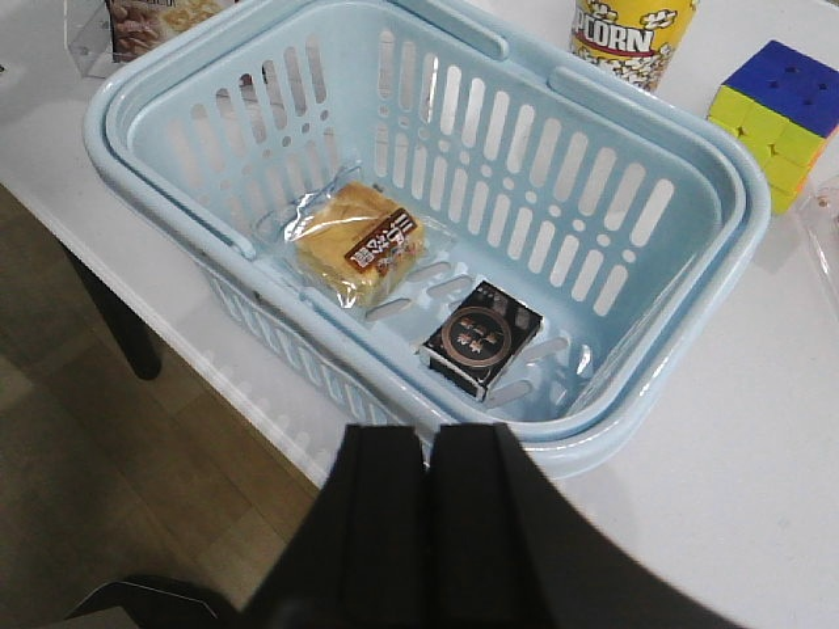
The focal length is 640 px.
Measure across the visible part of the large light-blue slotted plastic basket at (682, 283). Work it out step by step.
Real size ≈ 31.7 cm
Edges: (124, 66), (684, 346)
Size in the image = √((684 - 124)² + (346 - 66)²) = 626 px
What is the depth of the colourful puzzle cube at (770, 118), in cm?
48.0
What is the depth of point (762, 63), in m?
0.53
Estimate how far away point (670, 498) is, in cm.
42.2
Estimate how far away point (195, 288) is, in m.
0.50
